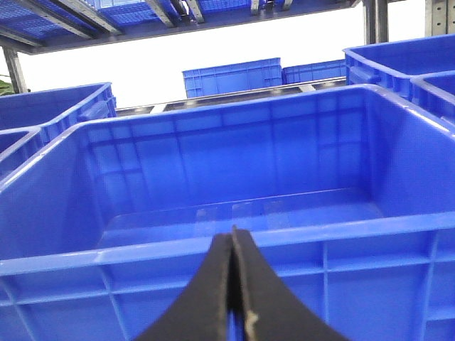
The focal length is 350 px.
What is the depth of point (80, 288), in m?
0.226
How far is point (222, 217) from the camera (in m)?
0.527
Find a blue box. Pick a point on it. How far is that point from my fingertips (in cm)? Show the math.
Where the fingertips would meet: at (234, 258), depth ~ 11.7 cm
Blue box: at (259, 74), depth ~ 154.2 cm
Forward = object depth - fingertip depth = 154.2 - 11.7 = 142.5 cm
Right of the fingertips ~ 14.9 cm
Down from the fingertips ~ -42.0 cm
Total distance = sqrt(forward**2 + right**2 + down**2) = sqrt(142.5**2 + 14.9**2 + (-42.0)**2) = 149.3 cm
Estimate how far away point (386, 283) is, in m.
0.223
